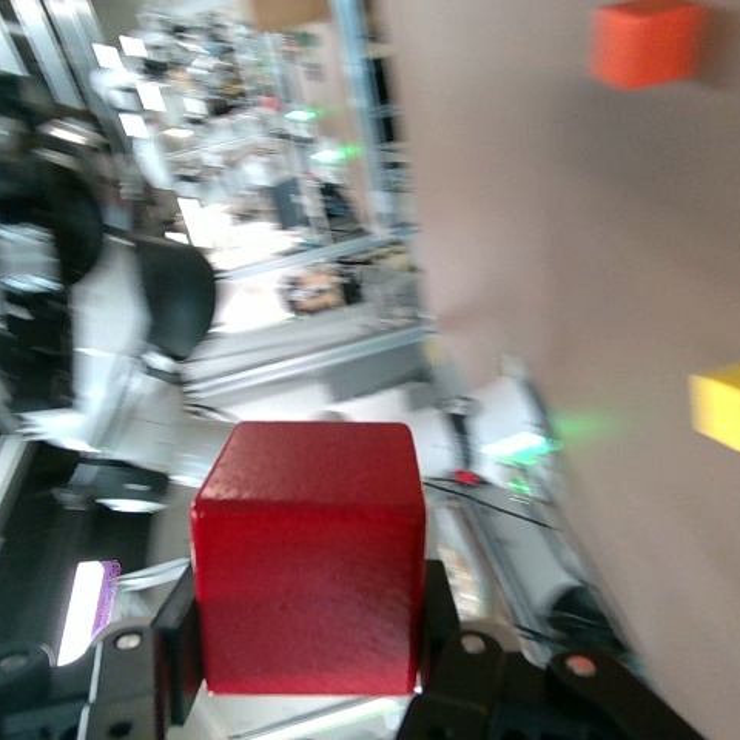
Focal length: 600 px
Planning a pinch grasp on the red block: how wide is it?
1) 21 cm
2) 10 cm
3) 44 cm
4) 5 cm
4
